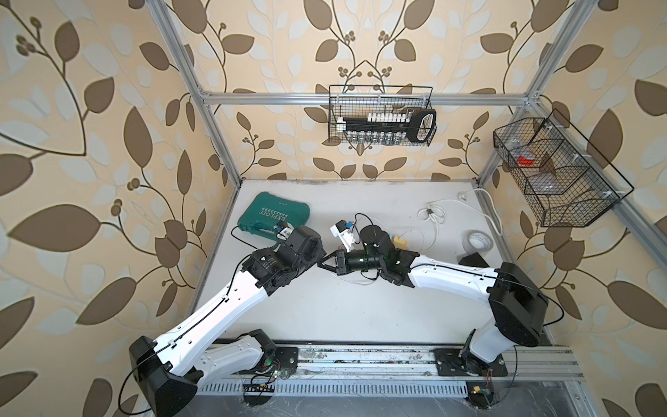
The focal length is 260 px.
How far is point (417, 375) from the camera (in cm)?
73.8
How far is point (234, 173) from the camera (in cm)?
121.0
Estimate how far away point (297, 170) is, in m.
1.222
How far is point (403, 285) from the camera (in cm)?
62.1
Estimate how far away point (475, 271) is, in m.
0.507
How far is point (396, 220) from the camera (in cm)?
108.4
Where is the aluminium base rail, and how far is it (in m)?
(320, 371), 0.739 m
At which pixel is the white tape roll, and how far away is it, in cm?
(474, 241), 100.8 cm
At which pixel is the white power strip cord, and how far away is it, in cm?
(479, 198), 118.1 cm
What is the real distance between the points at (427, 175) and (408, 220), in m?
0.292
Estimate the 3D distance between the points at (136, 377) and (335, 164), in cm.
95.8
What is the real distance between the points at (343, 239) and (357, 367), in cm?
38.2
